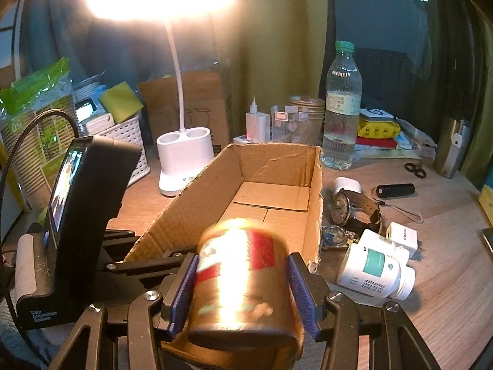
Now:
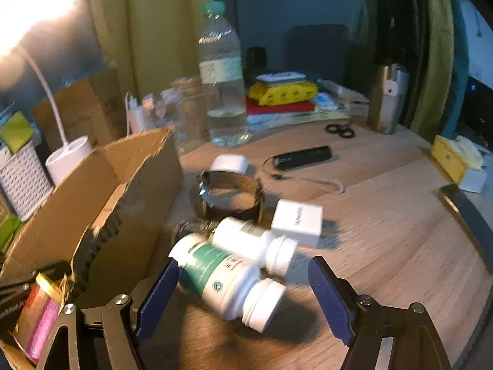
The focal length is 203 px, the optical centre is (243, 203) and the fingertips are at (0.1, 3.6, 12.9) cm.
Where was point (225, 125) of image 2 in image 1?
[335, 150]
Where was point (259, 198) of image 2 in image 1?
[379, 217]
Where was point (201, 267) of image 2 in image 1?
[376, 265]
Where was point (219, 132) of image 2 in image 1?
[328, 154]
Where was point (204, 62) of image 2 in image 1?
[334, 93]
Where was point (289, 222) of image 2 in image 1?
[400, 238]
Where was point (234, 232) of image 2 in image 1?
[376, 240]
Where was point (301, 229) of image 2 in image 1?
[407, 244]
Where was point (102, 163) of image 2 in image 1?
[235, 158]
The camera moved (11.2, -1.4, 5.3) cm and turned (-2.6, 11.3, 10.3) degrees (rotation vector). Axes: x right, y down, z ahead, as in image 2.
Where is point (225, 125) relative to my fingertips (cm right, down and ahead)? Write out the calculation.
Same point in image 1: (335, 150)
Lens distortion: too large to triangulate
Depth by eye ≈ 29.2 cm
Right of the camera ≈ -2.7 cm
Down from the camera ≈ -11.8 cm
Offset = (right, down, depth) − fingertips = (-2.7, -11.8, 29.2) − (0.1, 3.6, 12.9) = (-2.8, -15.4, 16.3) cm
Would the fingertips close on that exact spot? no
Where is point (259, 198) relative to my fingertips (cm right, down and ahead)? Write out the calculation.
Same point in image 1: (379, 217)
Lens distortion: too large to triangulate
Depth by eye ≈ 19.2 cm
Right of the camera = (x − centre x) × depth ÷ focal length = (259 − 243) × 19.2 ÷ 203 = 1.5 cm
Down from the camera = (y − centre y) × depth ÷ focal length = (198 − 203) × 19.2 ÷ 203 = -0.5 cm
Offset = (right, down, depth) − fingertips = (1.5, -0.5, 19.2) − (0.1, 3.6, 12.9) = (1.4, -4.1, 6.3) cm
Would the fingertips close on that exact spot? no
